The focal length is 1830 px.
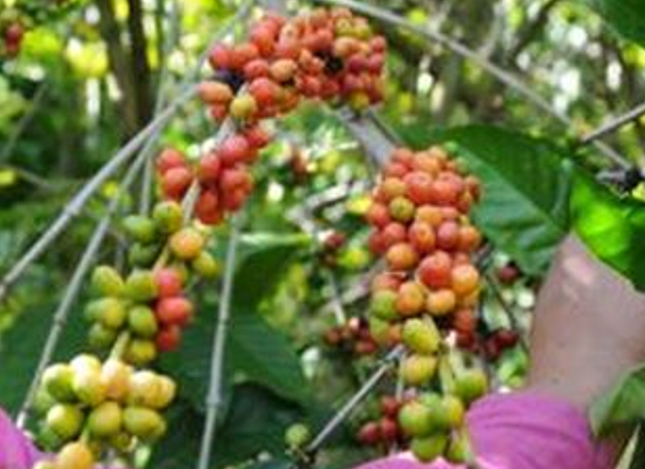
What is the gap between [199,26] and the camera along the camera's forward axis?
3.65 m

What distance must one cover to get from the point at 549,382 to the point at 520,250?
0.49ft

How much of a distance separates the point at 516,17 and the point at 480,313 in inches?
69.7

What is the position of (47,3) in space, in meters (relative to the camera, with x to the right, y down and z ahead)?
(-0.31, -0.26, 2.03)

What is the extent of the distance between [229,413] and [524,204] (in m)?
0.73

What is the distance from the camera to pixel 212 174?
1.22 meters

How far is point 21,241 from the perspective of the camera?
286 cm

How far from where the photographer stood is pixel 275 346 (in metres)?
2.05

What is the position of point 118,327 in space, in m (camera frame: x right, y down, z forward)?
(-0.12, 0.05, 1.07)

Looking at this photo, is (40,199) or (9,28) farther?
(40,199)

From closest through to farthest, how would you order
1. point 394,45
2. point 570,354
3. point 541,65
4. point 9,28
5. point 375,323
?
point 375,323 → point 570,354 → point 9,28 → point 394,45 → point 541,65

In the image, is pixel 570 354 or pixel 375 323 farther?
pixel 570 354

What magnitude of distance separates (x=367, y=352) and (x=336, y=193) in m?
0.57

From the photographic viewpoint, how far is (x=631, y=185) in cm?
151

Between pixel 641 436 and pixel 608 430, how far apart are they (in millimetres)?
87

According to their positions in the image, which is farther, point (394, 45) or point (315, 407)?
point (394, 45)

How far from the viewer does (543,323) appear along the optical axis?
54.3 inches

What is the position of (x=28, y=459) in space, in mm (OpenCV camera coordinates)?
(-178, 136, 1104)

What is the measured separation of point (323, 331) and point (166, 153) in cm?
104

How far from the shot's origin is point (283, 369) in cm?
204

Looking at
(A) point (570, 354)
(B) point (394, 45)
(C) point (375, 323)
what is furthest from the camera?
(B) point (394, 45)

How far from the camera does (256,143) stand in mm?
1286

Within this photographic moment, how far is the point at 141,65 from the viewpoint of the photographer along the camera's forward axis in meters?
2.77
